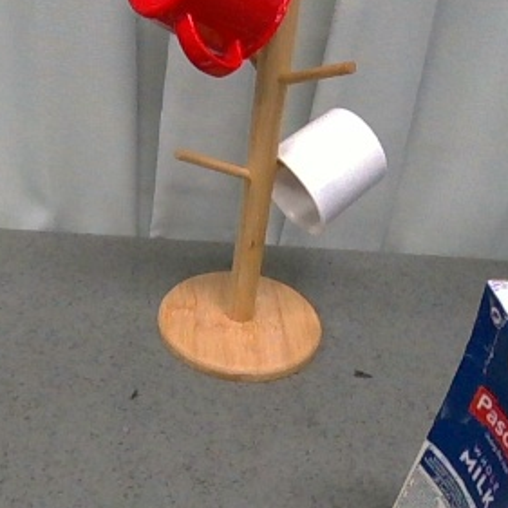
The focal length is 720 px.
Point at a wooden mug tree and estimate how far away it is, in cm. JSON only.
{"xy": [235, 322], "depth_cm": 57.0}
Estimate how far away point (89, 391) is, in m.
0.51
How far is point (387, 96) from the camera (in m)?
0.61
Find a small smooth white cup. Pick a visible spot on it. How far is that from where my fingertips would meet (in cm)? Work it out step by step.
Where the fingertips would meet: pixel (233, 417), depth ≈ 10.2 cm
Small smooth white cup: pixel (331, 159), depth ≈ 49.6 cm
Forward = object depth - fingertip depth = 49.6 - 10.2 = 39.4 cm
Right of the fingertips ≈ 10.8 cm
Down from the fingertips ≈ -10.6 cm
Straight-line distance = sqrt(forward^2 + right^2 + down^2) = sqrt(39.4^2 + 10.8^2 + (-10.6)^2) = 42.2 cm
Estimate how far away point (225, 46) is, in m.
0.41
